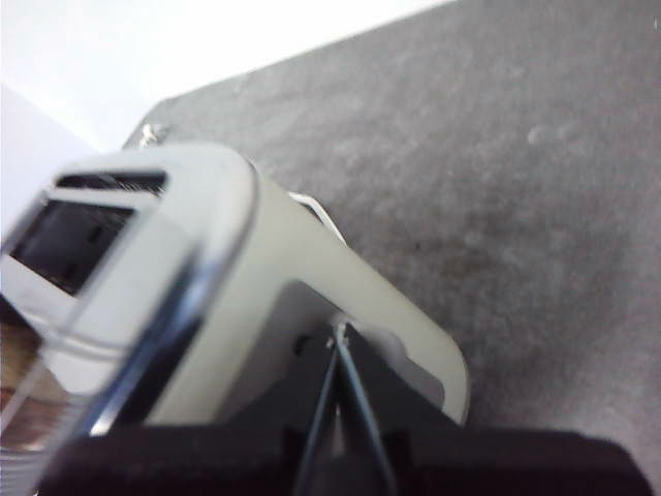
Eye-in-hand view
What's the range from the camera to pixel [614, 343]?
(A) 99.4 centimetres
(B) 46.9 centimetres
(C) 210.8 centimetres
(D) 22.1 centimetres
D
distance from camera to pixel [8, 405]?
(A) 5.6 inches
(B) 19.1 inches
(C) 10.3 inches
A
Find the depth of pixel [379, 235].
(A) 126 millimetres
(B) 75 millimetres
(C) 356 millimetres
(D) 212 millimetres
C
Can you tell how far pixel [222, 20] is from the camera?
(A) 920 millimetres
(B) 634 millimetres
B
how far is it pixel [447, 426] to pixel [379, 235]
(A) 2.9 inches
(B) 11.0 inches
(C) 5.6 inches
B
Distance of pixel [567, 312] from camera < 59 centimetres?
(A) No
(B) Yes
B
